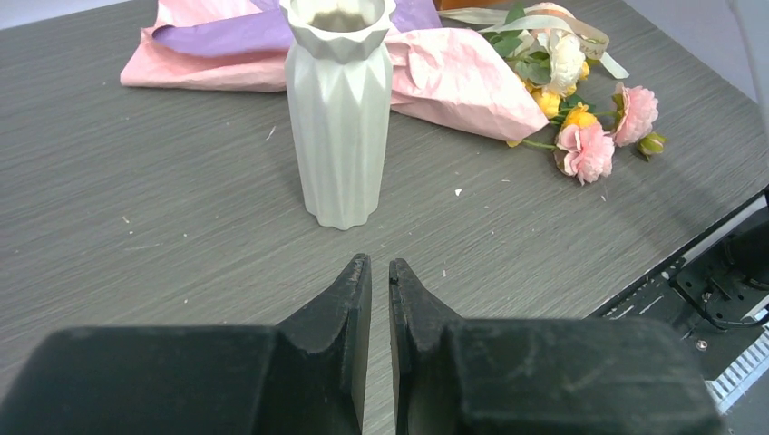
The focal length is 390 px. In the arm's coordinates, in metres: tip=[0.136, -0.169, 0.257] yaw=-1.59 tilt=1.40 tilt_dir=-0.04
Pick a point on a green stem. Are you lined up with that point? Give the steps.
Green stem: pixel (530, 142)
Spot straight below the gripper: (353, 373)
Error right in the picture ≈ 0.216 m
Error up in the picture ≈ 0.278 m
Picture right, in the arm's axes = (cos(yaw), sin(yaw)) = (cos(-1.59), sin(-1.59)) = (-0.019, -1.000)
Picture up, in the arm's axes = (-sin(yaw), cos(yaw)) = (1.000, -0.019)
Move = error right * picture right + error up * picture up = 0.216 * (-0.019, -1.000) + 0.278 * (1.000, -0.019) = (0.274, -0.221) m
Goal = tip + move = (0.136, -0.169) + (0.274, -0.221) = (0.410, -0.390) m
Length of the move = sqrt(0.274^2 + (-0.221)^2) = 0.352 m
Lined up (within 0.02 m)? 0.352 >= 0.02, so no
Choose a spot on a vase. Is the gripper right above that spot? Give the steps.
Vase: pixel (337, 59)
Spot straight below the gripper: (353, 373)
Error right in the picture ≈ -0.023 m
Error up in the picture ≈ 0.150 m
Picture right, in the arm's axes = (cos(yaw), sin(yaw)) = (cos(-1.59), sin(-1.59)) = (-0.019, -1.000)
Picture up, in the arm's axes = (-sin(yaw), cos(yaw)) = (1.000, -0.019)
Move = error right * picture right + error up * picture up = -0.023 * (-0.019, -1.000) + 0.150 * (1.000, -0.019) = (0.150, 0.020) m
Goal = tip + move = (0.136, -0.169) + (0.150, 0.020) = (0.286, -0.149) m
Length of the move = sqrt(0.150^2 + 0.020^2) = 0.151 m
Lined up (within 0.02 m)? 0.151 >= 0.02, so no
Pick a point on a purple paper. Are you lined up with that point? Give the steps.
Purple paper: pixel (257, 32)
Spot straight below the gripper: (353, 373)
Error right in the picture ≈ -0.136 m
Error up in the picture ≈ 0.389 m
Picture right, in the arm's axes = (cos(yaw), sin(yaw)) = (cos(-1.59), sin(-1.59)) = (-0.019, -1.000)
Picture up, in the arm's axes = (-sin(yaw), cos(yaw)) = (1.000, -0.019)
Move = error right * picture right + error up * picture up = -0.136 * (-0.019, -1.000) + 0.389 * (1.000, -0.019) = (0.392, 0.129) m
Goal = tip + move = (0.136, -0.169) + (0.392, 0.129) = (0.528, -0.040) m
Length of the move = sqrt(0.392^2 + 0.129^2) = 0.413 m
Lined up (within 0.02 m)? 0.413 >= 0.02, so no
